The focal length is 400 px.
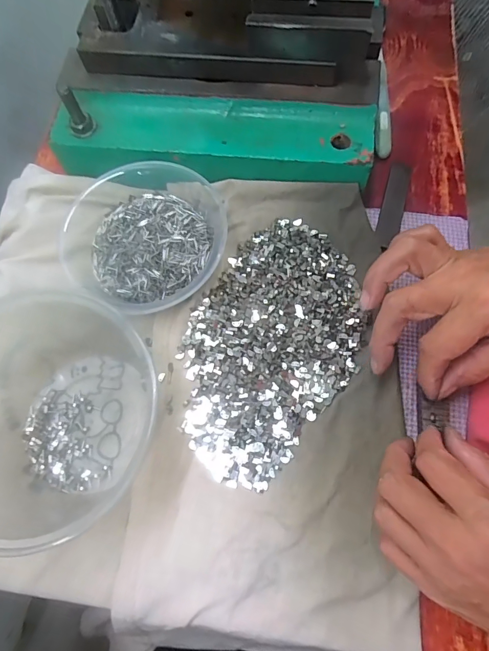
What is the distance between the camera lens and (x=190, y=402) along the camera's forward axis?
282 millimetres

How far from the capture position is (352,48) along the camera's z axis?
274mm

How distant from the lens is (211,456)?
26.8cm

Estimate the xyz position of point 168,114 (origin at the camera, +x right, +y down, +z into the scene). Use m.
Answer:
(-0.060, -0.166, 0.312)

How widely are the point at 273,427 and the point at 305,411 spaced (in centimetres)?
2.5

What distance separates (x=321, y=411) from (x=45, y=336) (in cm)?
21.9

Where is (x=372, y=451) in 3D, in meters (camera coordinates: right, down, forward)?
(0.086, 0.085, 0.265)

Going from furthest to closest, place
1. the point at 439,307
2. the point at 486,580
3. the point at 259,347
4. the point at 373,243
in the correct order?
the point at 373,243, the point at 259,347, the point at 439,307, the point at 486,580

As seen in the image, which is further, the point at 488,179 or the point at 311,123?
the point at 488,179

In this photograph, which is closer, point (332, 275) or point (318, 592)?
point (318, 592)

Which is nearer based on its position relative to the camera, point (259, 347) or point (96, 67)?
point (259, 347)

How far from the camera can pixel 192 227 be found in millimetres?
306

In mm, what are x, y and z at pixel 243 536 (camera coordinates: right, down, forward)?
(0, 135, 252)

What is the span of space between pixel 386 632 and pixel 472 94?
3.473 feet

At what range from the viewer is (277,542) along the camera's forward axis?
0.25 metres

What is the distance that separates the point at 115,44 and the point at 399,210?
10.17 inches

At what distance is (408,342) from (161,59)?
282 mm

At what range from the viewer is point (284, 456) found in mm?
267

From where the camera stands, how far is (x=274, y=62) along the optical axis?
29.1cm

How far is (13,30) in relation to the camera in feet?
1.89

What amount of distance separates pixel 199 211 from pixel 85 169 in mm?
107

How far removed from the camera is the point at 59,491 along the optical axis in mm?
273

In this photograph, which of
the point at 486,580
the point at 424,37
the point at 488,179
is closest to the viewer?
the point at 486,580
